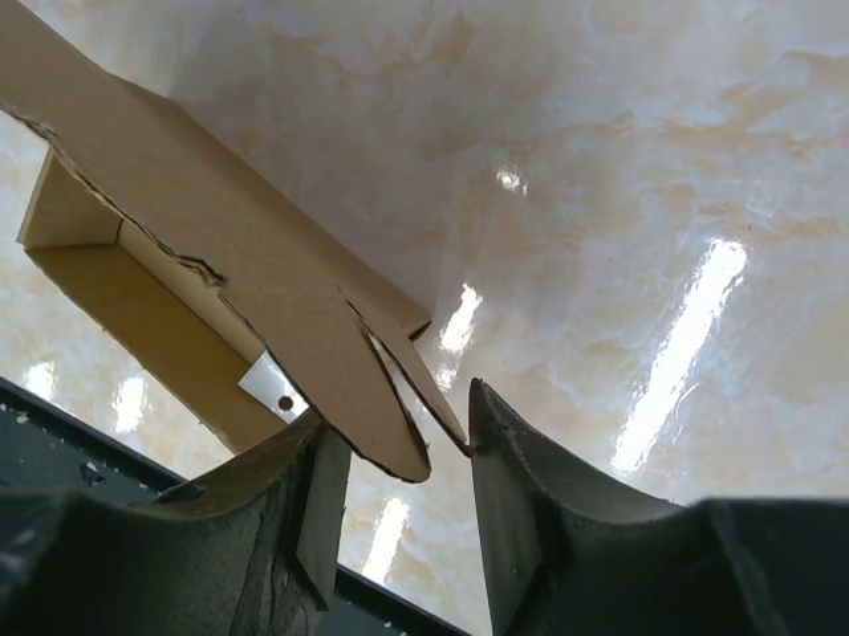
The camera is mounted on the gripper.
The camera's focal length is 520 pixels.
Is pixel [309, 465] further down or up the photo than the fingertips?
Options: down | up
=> down
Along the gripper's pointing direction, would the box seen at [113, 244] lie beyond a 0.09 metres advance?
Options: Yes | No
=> Yes
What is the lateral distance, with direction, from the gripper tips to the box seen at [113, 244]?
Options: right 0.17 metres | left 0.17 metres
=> left 0.17 metres
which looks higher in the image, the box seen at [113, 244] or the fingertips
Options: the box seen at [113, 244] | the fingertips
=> the box seen at [113, 244]
